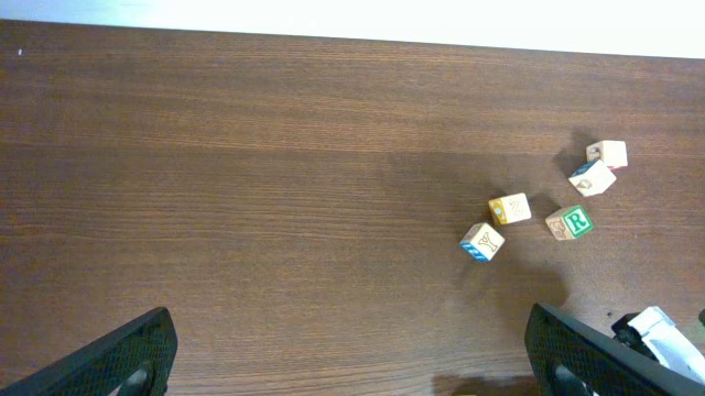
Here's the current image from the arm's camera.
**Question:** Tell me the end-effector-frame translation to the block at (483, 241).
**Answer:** Right: 14.4 cm, down: 14.4 cm and forward: 26.4 cm

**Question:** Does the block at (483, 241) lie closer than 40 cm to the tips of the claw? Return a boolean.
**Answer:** True

